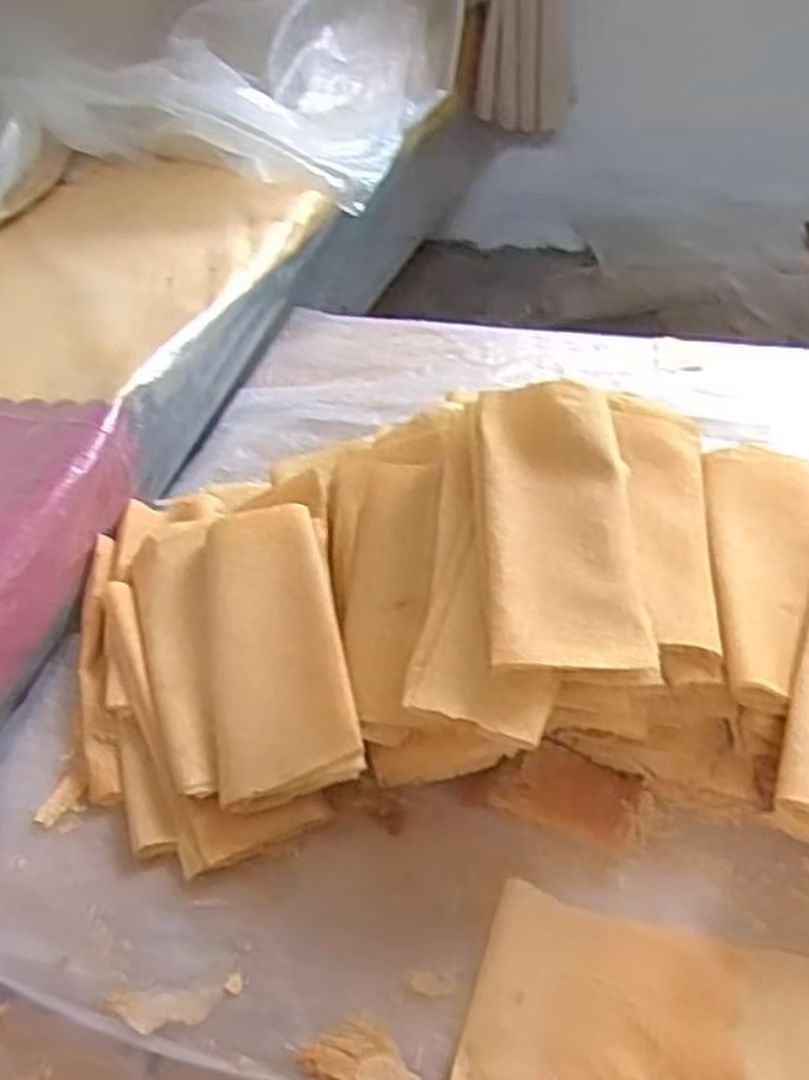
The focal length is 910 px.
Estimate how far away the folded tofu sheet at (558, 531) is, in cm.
69.4
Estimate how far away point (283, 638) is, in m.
0.731
